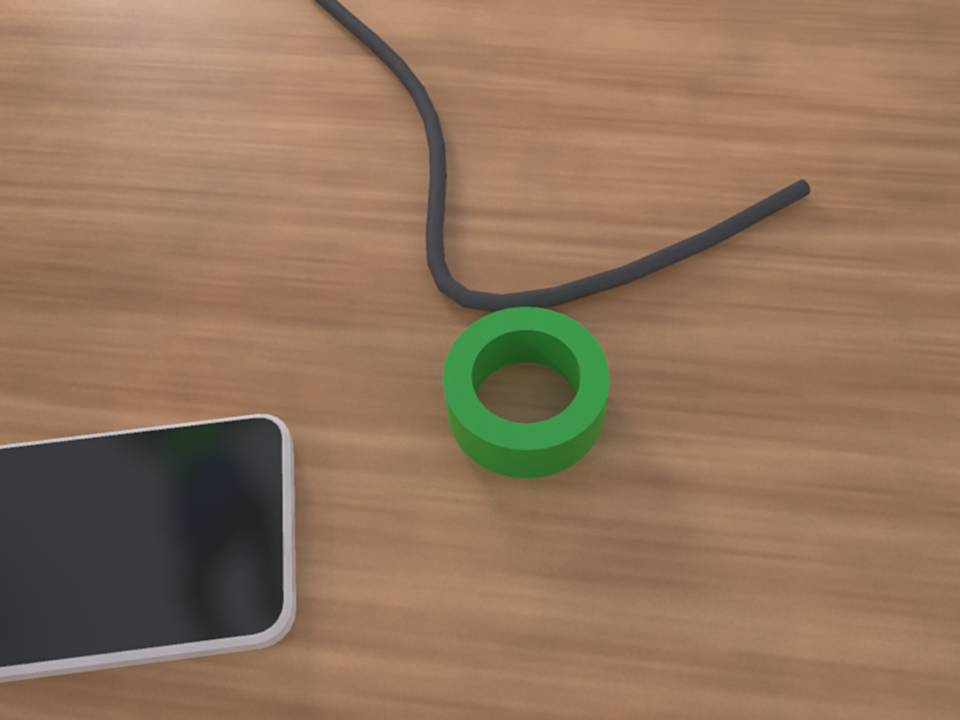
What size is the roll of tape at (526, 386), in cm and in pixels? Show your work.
Real size ≈ 5.2 cm
Opposite edges: (526, 307), (526, 478)
Size in the image = 478 − 307 = 171 px
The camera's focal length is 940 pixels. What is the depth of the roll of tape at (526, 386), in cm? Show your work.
Depth = focal length × real size ÷ size in the image = 940 × 5.2 ÷ 171 = 28.6 cm
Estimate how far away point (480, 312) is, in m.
0.31
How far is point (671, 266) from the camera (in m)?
0.32
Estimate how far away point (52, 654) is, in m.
0.25
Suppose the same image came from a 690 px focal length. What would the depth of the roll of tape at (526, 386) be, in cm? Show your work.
Depth = focal length × real size ÷ size in the image = 690 × 5.2 ÷ 171 = 21.0 cm
